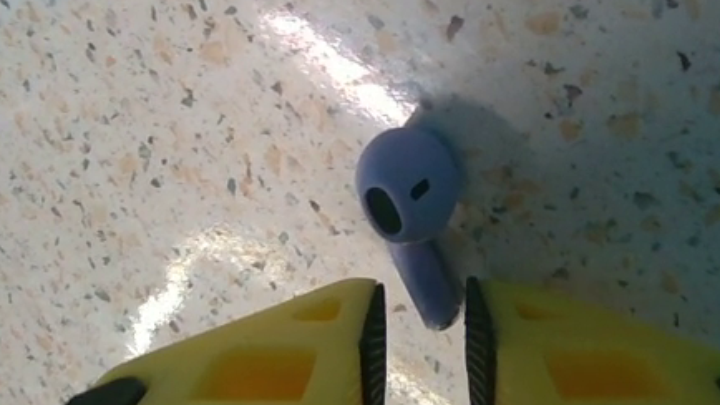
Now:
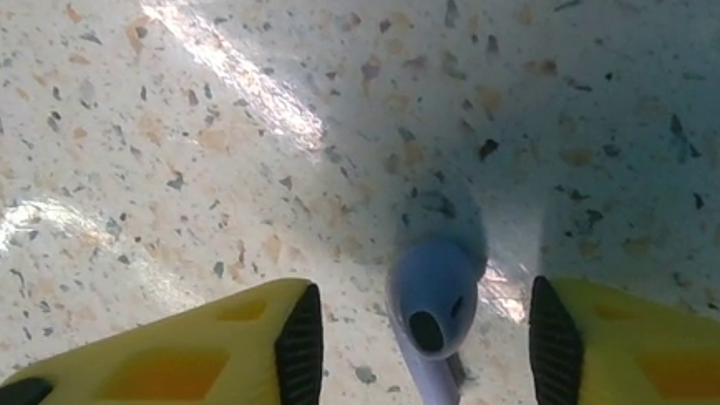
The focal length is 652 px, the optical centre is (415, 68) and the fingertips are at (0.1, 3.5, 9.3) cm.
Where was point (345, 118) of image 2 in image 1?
[320, 13]
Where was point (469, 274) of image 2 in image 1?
[443, 162]
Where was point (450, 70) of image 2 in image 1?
out of view
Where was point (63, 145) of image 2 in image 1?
[100, 74]
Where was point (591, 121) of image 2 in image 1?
out of view
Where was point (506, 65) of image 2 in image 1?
out of view
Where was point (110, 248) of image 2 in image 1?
[144, 172]
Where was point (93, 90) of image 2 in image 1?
[116, 17]
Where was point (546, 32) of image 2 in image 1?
out of view
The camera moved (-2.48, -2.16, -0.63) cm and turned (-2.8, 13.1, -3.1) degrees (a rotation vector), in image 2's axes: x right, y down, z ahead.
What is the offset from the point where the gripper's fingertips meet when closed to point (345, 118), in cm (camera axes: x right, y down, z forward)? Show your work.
In image 1: (320, 13)
Lens distortion: small
With the camera's turn undone = (320, 13) rotated by (2.8, -13.1, 3.1) degrees = (163, -33)
Disparity in x = 163 - 345 = -182 px
Pixels from centre = 163 - 415 = -252 px
Depth = (focal length * move right - pixels from centre * move ahead) / disparity = (652 * (-2.48) - (-252) * (-0.63)) / (-182) = (-1616.96 - 158.76) / (-182) = -1775.72 / (-182) = 9.8 cm
Right of the camera = (x - centre x) * depth / focal length = (345 - 415) * 9.8 / 652 = -1.1 cm
Down from the camera = (y - centre y) * depth / focal length = (118 - 68) * 9.8 / 652 = 0.8 cm
Offset = (right, down, depth) - fingertips = (-1.1, 0.8, 9.8) - (0.1, 3.5, 9.3) = (-1.2, -2.7, 0.5) cm
Between the fingers? no
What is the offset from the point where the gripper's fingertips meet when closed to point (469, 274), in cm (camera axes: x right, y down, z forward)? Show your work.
In image 1: (443, 162)
Lens distortion: small
With the camera's turn undone = (443, 162) rotated by (2.8, -13.1, 3.1) degrees = (288, 128)
Disparity in x = 288 - 469 = -181 px
Pixels from centre = 288 - 415 = -127 px
Depth = (focal length * move right - pixels from centre * move ahead) / disparity = (652 * (-2.48) - (-127) * (-0.63)) / (-181) = (-1616.96 - 80.01) / (-181) = -1696.97 / (-181) = 9.4 cm
Right of the camera = (x - centre x) * depth / focal length = (469 - 415) * 9.4 / 652 = 0.8 cm
Down from the camera = (y - centre y) * depth / focal length = (274 - 68) * 9.4 / 652 = 3.0 cm
Offset = (right, down, depth) - fingertips = (0.8, 3.0, 9.4) - (0.1, 3.5, 9.3) = (0.7, -0.5, 0.1) cm
Between the fingers? yes
